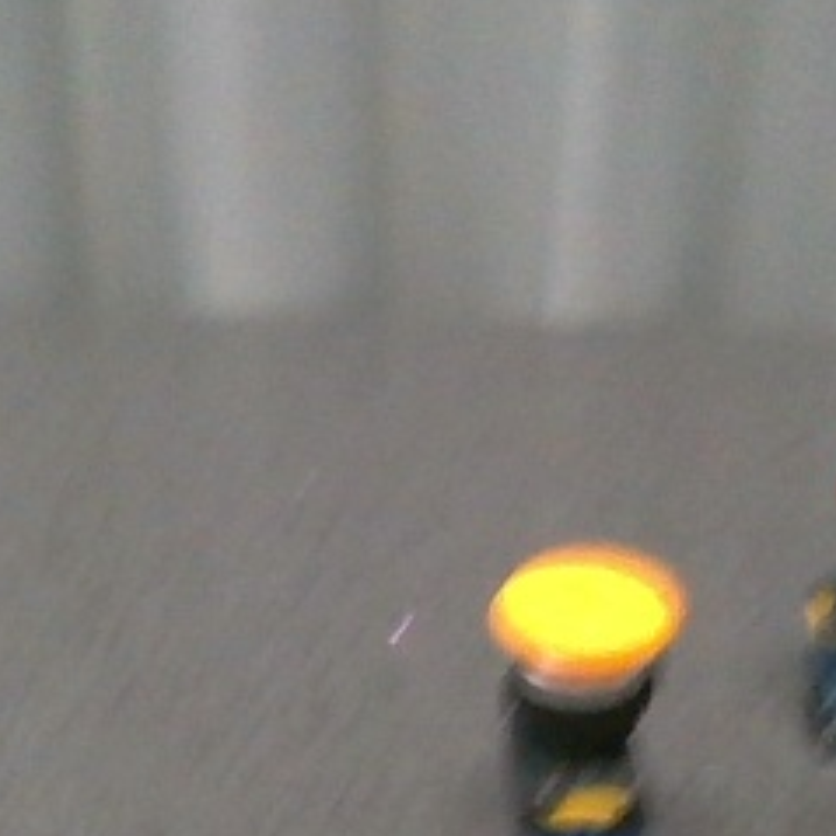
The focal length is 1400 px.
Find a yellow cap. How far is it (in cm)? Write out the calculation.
Pixel: (582, 613)
Endpoints: (491, 607), (679, 621)
Size in the image = sqrt((679 - 491)^2 + (621 - 607)^2) = 189 px
Real size: about 3.9 cm
Depth = focal length * real size / size in the image = 1400 * 3.9 / 189 = 28.9 cm
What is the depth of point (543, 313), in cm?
67.0
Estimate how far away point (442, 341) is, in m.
0.650
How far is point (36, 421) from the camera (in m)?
0.561
